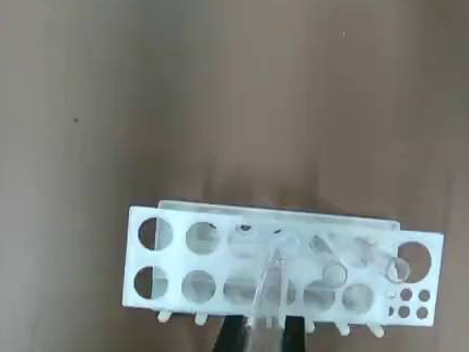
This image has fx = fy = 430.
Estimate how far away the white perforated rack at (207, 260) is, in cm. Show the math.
Physical span ≈ 22.1 cm
Opposite edges: (126, 257), (438, 284)
Apparent span = √((438 − 126)² + (284 − 257)²) = 313 px
Distance from the camera = focal length × physical span / apparent span = 430 × 22.1 / 313 = 30.4 cm
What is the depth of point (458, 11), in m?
0.396
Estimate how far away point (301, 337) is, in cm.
13.1
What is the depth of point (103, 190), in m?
0.376
